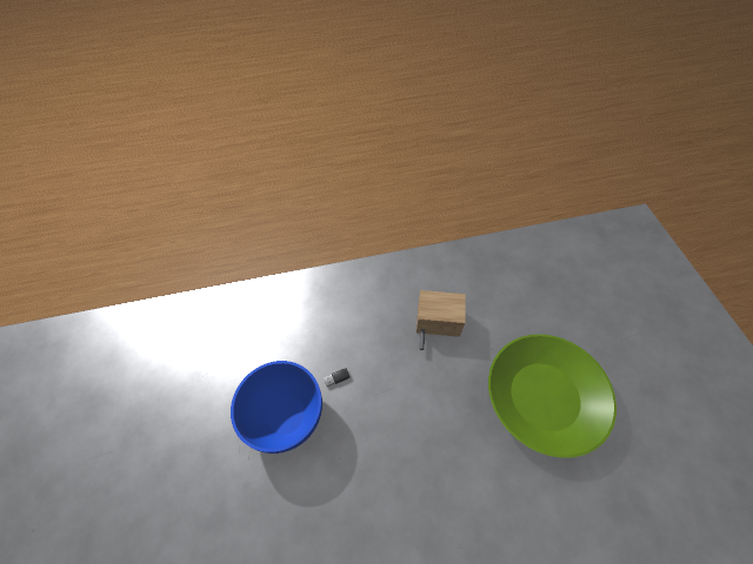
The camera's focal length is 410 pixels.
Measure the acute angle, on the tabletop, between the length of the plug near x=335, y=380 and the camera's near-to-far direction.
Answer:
Approx. 69 deg.
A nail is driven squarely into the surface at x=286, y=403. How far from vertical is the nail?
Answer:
Approx. 0 deg.
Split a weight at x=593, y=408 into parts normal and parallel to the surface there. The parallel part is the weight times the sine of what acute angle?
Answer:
Approx. 34 deg.
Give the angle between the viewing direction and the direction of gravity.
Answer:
Approx. 32 deg.
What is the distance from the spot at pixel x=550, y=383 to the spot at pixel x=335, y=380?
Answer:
Approx. 28.3 cm.
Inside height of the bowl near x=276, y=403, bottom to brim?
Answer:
Approx. 5.2 cm.
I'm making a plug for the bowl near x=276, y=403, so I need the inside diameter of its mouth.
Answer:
Approx. 10.0 cm.
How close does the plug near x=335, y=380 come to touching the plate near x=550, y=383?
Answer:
Approx. 18.0 cm.
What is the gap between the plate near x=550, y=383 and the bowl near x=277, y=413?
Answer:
Approx. 20.8 cm.
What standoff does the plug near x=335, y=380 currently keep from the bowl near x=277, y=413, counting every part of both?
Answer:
Approx. 2.2 cm.
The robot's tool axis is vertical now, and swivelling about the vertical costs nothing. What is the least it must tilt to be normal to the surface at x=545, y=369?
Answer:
Approx. 2 deg.
